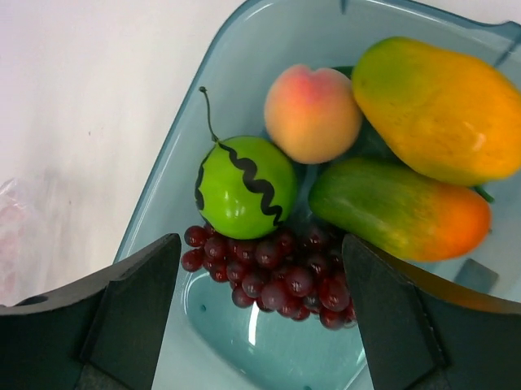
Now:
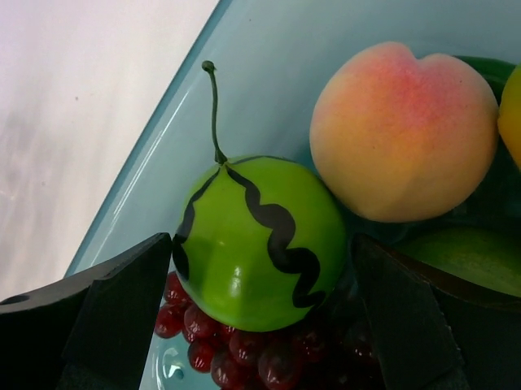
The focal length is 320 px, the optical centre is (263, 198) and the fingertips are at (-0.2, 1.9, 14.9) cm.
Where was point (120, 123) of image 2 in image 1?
[131, 145]
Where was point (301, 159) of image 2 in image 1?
[261, 135]
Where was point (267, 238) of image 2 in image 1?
[242, 175]
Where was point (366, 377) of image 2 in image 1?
[322, 257]
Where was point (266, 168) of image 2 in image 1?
[241, 138]
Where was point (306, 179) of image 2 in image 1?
[265, 144]
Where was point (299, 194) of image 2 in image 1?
[260, 151]
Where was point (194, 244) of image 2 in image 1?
[205, 188]
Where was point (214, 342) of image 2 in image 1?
[226, 260]
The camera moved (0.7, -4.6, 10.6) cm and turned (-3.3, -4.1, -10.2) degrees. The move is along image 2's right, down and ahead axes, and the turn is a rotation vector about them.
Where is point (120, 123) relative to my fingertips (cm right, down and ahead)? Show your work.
Same point in image 1: (131, 145)
Lens distortion: small
Without the rotation = (131, 145) rotated by (3.3, 4.1, 10.2) degrees = (168, 107)
Disparity in x = 168 - 120 = 48 px
Pixels from centre = 168 - 263 = -95 px
Depth = (focal length * move right - pixels from centre * move ahead) / disparity = (320 * 0.7 - (-95) * 10.6) / 48 = (224 - (-1007)) / 48 = 1231 / 48 = 25.6 cm
Right of the camera ~ -11.6 cm
Down from the camera ~ -6.0 cm
Offset = (right, down, depth) - fingertips = (-11.6, -6.0, 25.6) - (-0.2, 1.9, 14.9) = (-11.4, -7.9, 10.7) cm
Between the fingers? no
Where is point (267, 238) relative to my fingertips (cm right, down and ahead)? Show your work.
Same point in image 1: (242, 175)
Lens distortion: small
Without the rotation = (242, 175) rotated by (3.3, 4.1, 10.2) degrees = (271, 155)
Disparity in y = 155 - 238 = -83 px
Pixels from centre = 155 - 198 = -43 px
Depth = (focal length * move down - pixels from centre * move ahead) / disparity = (320 * (-4.6) - (-43) * 10.6) / (-83) = (-1472 - (-455.8)) / (-83) = -1016.2 / (-83) = 12.2 cm
Right of the camera = (x - centre x) * depth / focal length = (267 - 263) * 12.2 / 320 = 0.2 cm
Down from the camera = (y - centre y) * depth / focal length = (238 - 198) * 12.2 / 320 = 1.5 cm
Offset = (right, down, depth) - fingertips = (0.2, 1.5, 12.2) - (-0.2, 1.9, 14.9) = (0.4, -0.4, -2.7) cm
Between the fingers? no
